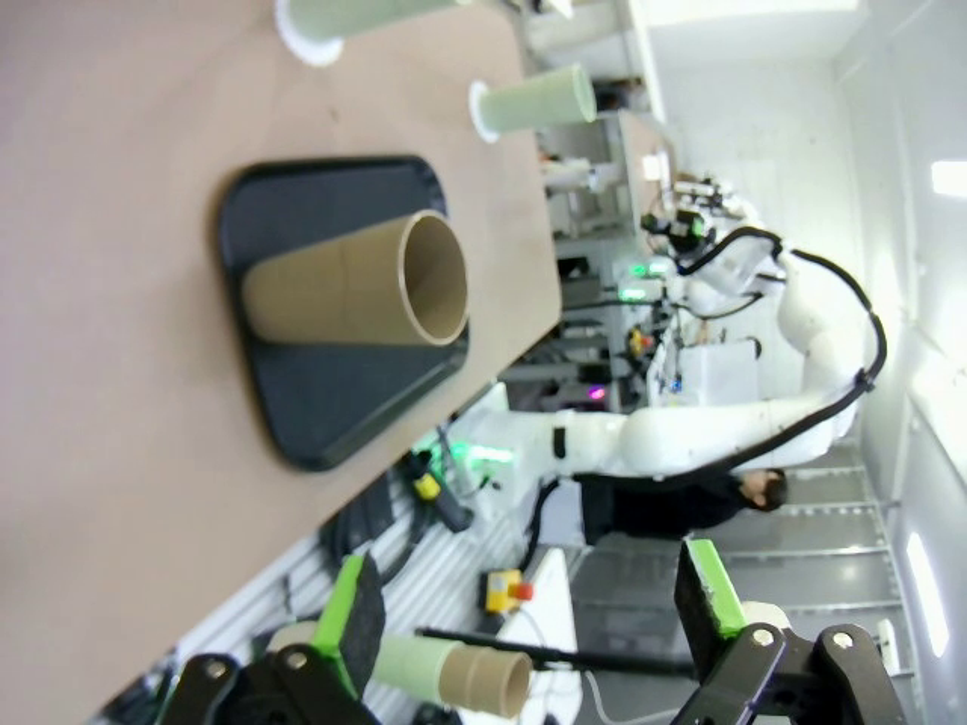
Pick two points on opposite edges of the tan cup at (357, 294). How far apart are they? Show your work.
Real size ≈ 7.2 cm
Edge pixels: (340, 238), (372, 344)
Size in the image = sqrt((372 - 340)^2 + (344 - 238)^2) = 111 px
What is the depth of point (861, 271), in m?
4.43
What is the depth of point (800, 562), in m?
3.44
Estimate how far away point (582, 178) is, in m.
2.10
